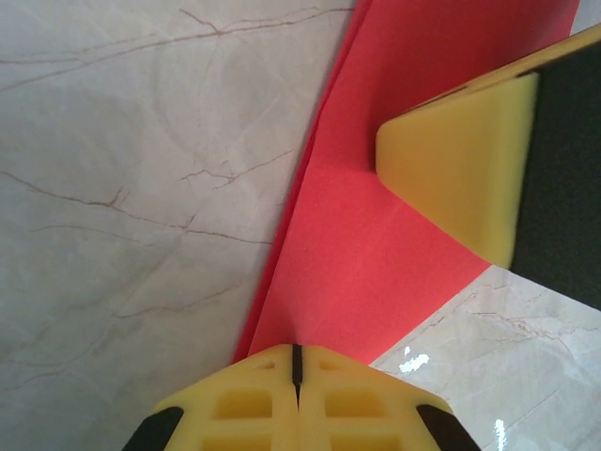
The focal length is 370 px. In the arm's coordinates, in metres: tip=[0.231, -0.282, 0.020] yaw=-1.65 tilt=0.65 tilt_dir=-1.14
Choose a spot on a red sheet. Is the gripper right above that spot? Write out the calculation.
Red sheet: pixel (360, 268)
Where the gripper would land: (289, 359)
Offset right in the image ≈ 0.022 m
Offset up in the image ≈ 0.022 m
Image right, in the arm's axes = (cos(yaw), sin(yaw)) = (cos(-1.65), sin(-1.65)) = (-0.079, -0.997)
Image up, in the arm's axes = (-sin(yaw), cos(yaw)) = (0.997, -0.079)
Move = offset right × image right + offset up × image up = 0.022 × (-0.079, -0.997) + 0.022 × (0.997, -0.079) = (0.020, -0.024) m
Goal = tip + move = (0.231, -0.282) + (0.020, -0.024) = (0.251, -0.306) m
Distance to move = √(0.020² + (-0.024)²) = 0.031 m
Lined up (within 0.02 m)? 0.031 ≥ 0.02, so no
